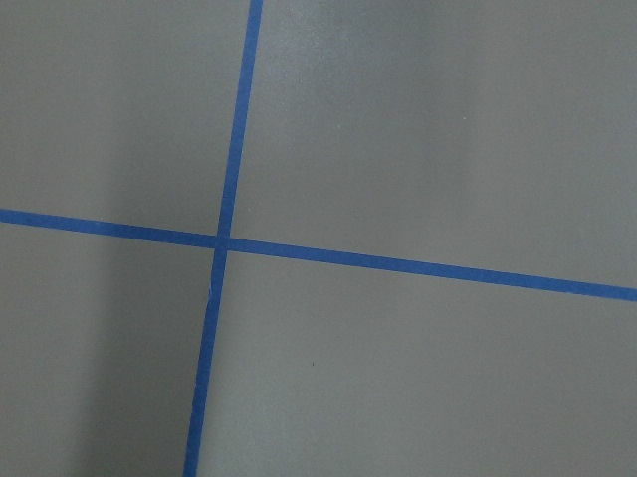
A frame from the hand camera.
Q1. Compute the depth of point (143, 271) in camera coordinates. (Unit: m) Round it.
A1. about 0.35 metres

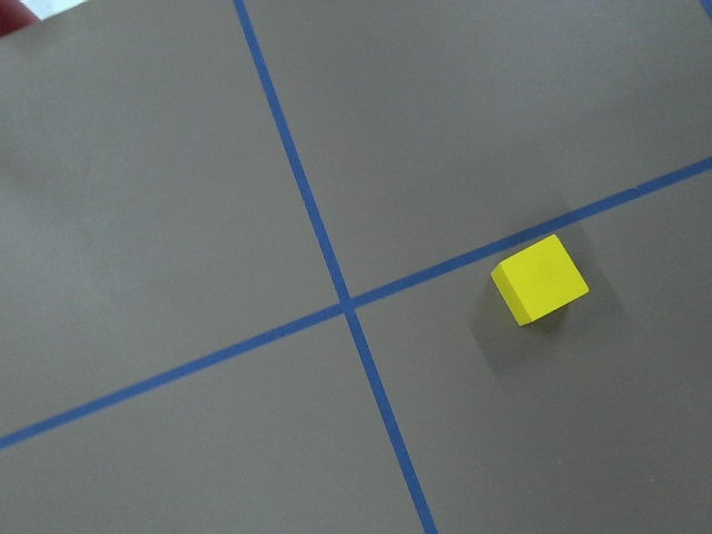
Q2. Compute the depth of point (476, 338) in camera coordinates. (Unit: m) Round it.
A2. about 0.44 metres

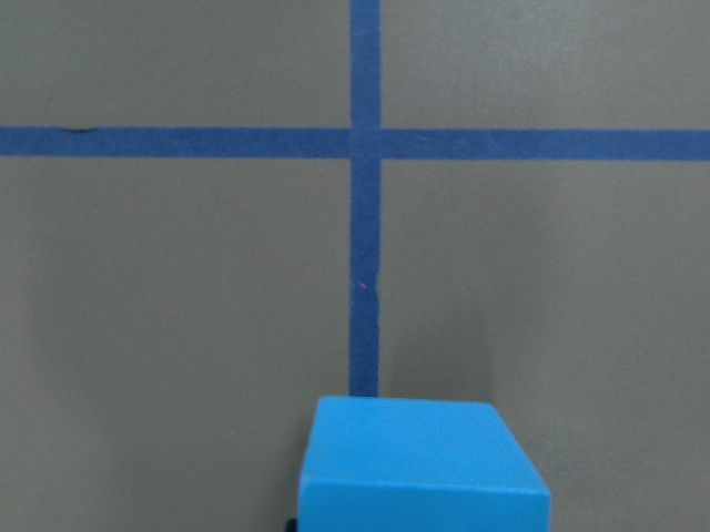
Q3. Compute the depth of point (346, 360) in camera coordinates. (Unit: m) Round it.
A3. about 0.17 metres

